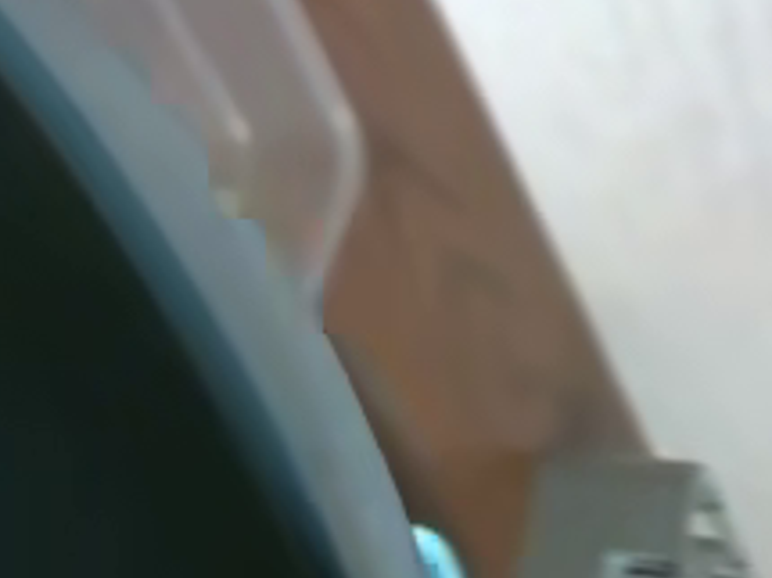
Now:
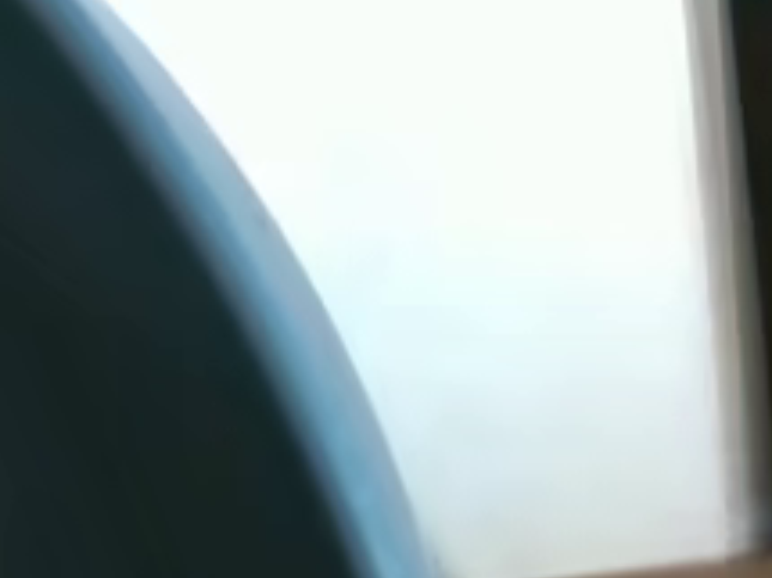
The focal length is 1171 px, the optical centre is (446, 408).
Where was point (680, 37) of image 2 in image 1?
out of view
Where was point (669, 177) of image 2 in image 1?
out of view
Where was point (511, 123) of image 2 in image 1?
out of view
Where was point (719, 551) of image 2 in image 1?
out of view
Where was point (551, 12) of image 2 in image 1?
out of view
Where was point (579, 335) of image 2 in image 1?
out of view
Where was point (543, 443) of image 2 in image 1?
out of view
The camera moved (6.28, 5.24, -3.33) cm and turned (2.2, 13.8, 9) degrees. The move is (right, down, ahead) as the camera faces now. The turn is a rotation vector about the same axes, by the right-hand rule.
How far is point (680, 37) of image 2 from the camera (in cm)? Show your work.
In image 1: out of view, so can't triangulate
Depth by eye ≈ 65.5 cm
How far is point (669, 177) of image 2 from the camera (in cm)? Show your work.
In image 1: out of view, so can't triangulate
Depth by eye ≈ 75.4 cm
